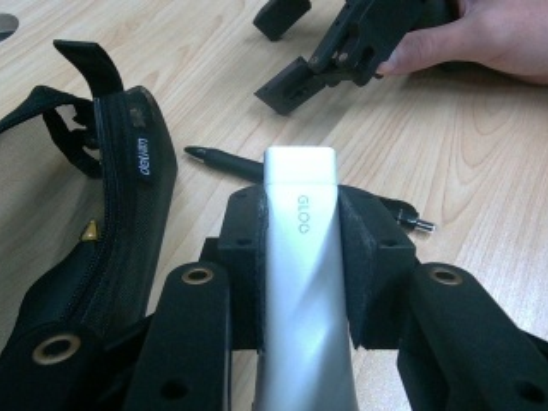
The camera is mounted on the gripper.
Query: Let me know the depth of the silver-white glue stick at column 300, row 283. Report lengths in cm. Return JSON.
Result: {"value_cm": 9.3}
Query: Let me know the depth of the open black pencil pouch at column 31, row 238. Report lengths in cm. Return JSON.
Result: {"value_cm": 20.1}
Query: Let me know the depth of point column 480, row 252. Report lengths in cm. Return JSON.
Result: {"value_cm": 19.6}
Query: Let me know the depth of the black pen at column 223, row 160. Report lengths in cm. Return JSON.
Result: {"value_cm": 21.6}
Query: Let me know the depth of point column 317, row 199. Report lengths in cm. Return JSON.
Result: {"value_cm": 10.3}
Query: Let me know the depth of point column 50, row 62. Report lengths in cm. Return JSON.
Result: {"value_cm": 28.4}
